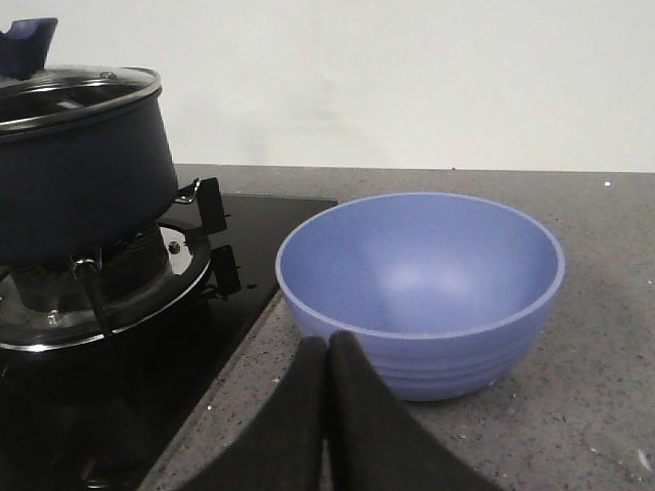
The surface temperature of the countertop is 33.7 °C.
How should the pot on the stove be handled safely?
Treat it as if it could be hot, and keep it level when lifting it.
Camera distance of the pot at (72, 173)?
29 cm
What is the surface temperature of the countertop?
The surface temperature of the countertop is 33.7 °C.
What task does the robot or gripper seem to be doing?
It seems to be reaching toward something on the kitchen counter, perhaps to pick it up.
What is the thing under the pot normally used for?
Heating and cooking food
